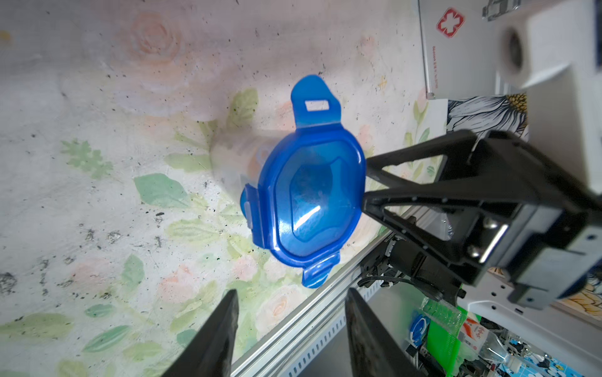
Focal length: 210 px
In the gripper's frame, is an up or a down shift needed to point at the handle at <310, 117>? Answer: up
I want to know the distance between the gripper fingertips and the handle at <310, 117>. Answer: 3.6 inches
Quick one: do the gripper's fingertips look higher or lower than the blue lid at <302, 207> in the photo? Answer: lower
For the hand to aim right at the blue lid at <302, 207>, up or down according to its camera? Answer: up
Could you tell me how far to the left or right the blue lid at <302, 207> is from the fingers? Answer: 0.2 inches to the right
